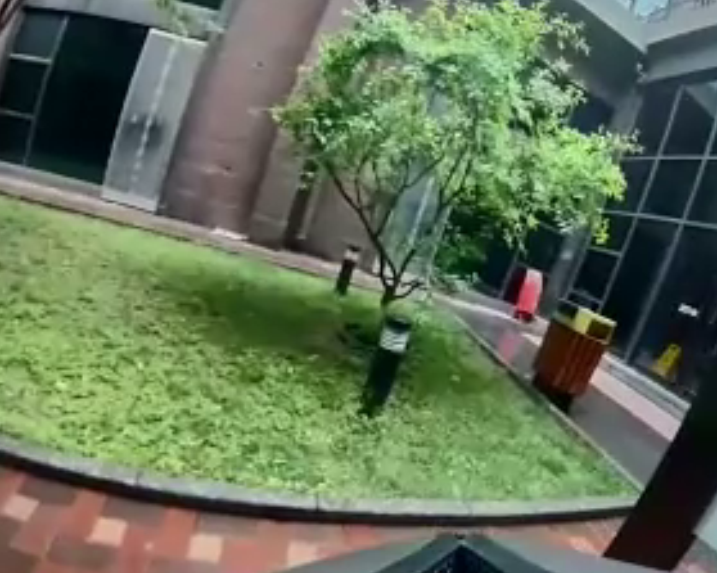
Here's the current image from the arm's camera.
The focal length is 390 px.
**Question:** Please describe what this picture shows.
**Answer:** The picture shows a tilted view of a courtyard with a leafy tree on a green lawn, short black posts, a bin beside a path, and a building with large dark windows.

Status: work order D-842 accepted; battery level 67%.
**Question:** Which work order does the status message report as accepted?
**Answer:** D-842

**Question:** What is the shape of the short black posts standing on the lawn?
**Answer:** Roughly cylindrical

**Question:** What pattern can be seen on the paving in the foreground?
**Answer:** The paving has a patchwork of reddish and paler rectangular blocks.

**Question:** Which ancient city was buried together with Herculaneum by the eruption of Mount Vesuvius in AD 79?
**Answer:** The city of Pompeii was buried together with Herculaneum.

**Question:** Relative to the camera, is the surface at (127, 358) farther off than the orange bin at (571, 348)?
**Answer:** nope

